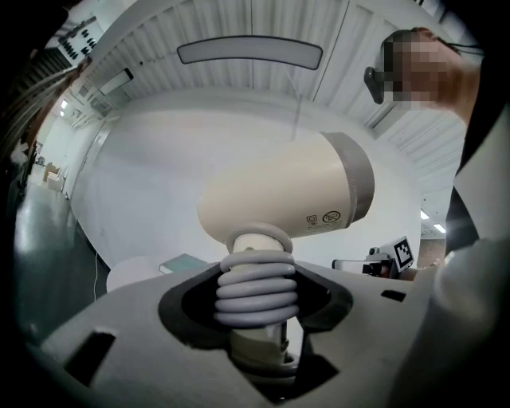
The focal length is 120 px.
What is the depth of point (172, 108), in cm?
111.6
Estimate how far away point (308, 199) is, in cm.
9.0
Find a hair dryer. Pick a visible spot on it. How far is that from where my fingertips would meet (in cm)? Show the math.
Where the fingertips would meet: at (263, 258), depth: about 11.0 cm
Hair dryer: at (287, 198), depth: about 9.4 cm
Ahead = object depth - fingertip depth = 9.4 - 11.0 = -1.6 cm
Right of the fingertips: about 1.7 cm
Down from the fingertips: about -5.7 cm
Total distance = sqrt(ahead^2 + right^2 + down^2) = sqrt((-1.6)^2 + 1.7^2 + (-5.7)^2) = 6.2 cm
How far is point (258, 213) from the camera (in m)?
0.100
